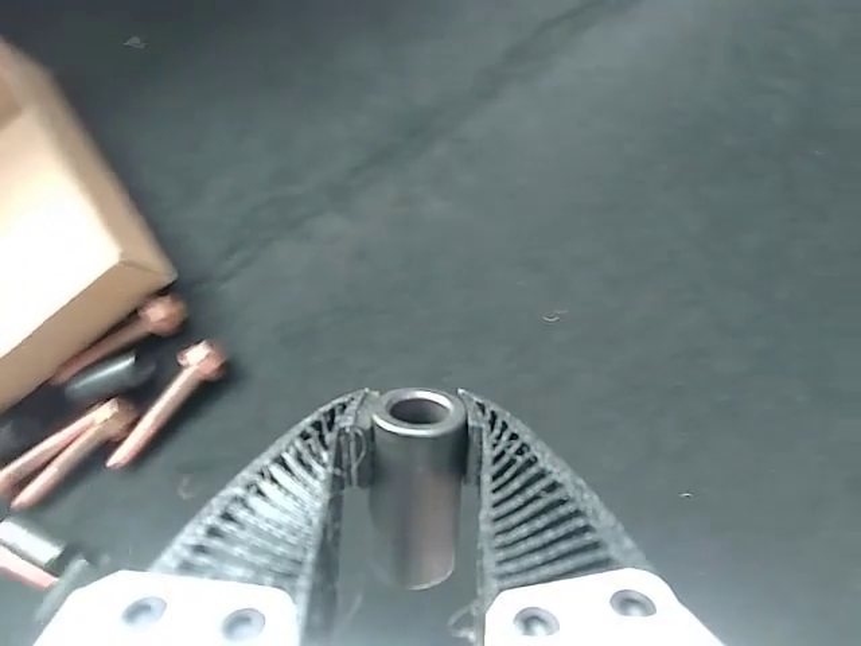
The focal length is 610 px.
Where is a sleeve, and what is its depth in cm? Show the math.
Location: (417, 498)
Endpoints: (417, 588), (420, 389)
Apparent size = √((420 - 417)² + (588 - 389)²) = 199 px
Real size ≈ 4.3 cm
Distance from the camera = focal length · real size / apparent size = 610 · 4.3 / 199 = 13.2 cm
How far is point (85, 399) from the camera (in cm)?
30.6
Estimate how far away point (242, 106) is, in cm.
32.0
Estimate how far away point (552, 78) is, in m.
0.290
